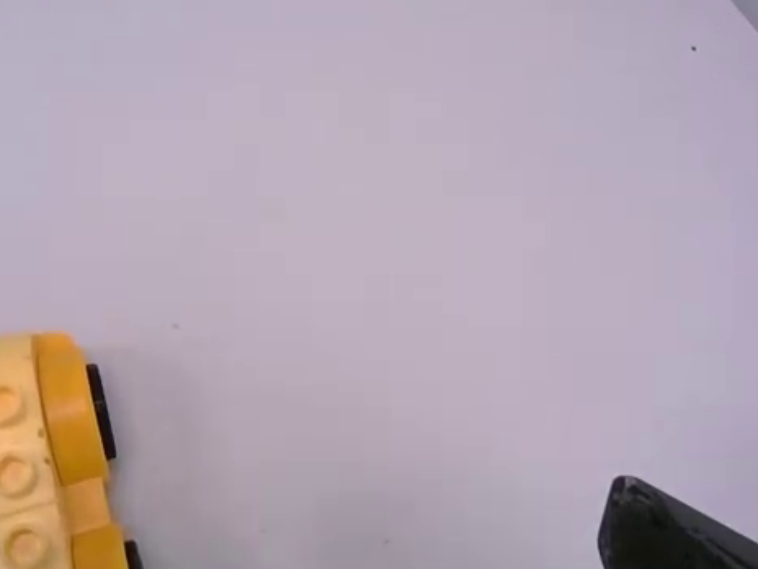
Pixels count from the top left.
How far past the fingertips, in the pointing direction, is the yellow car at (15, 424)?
The yellow car at (15, 424): 45 mm.
